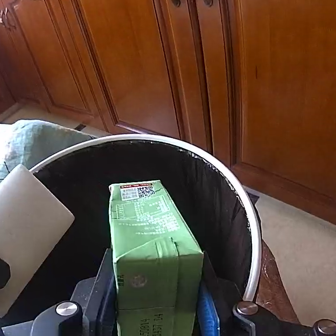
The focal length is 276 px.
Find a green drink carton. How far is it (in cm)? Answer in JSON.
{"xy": [154, 250], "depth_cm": 9.4}
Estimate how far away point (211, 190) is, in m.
0.194
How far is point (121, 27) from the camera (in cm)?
60.2
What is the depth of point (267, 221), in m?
0.685
